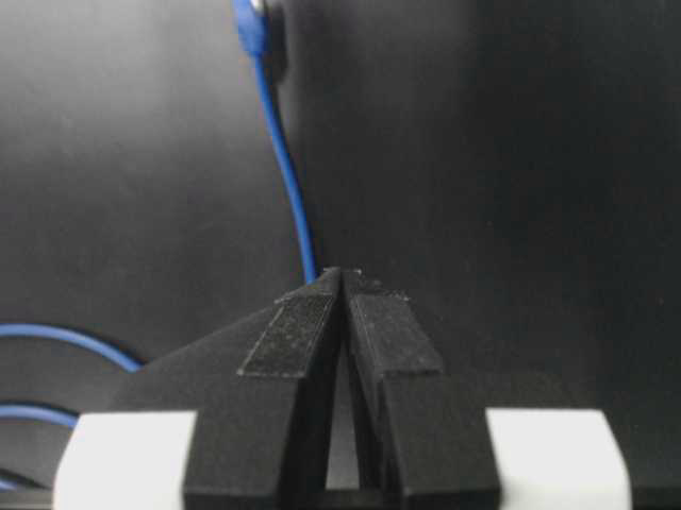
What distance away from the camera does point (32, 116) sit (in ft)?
1.017

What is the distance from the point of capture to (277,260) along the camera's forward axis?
292 mm

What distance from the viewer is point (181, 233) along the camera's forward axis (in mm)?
297

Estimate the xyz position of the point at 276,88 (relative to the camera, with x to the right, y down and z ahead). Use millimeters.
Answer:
(-26, -76, 300)

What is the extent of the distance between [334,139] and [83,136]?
11.2 cm

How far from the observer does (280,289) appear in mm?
291

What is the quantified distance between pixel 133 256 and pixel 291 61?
10.9 centimetres

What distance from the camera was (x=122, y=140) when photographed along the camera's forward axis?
304 millimetres

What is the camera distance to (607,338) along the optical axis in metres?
0.276

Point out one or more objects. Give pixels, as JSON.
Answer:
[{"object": "cable", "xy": [288, 171]}]

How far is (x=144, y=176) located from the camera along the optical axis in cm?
30.1

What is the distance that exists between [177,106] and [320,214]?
0.263 ft

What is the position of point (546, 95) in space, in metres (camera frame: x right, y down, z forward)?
(0.087, -0.070, 0.286)

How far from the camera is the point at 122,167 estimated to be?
303 mm

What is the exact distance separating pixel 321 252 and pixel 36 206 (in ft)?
0.423
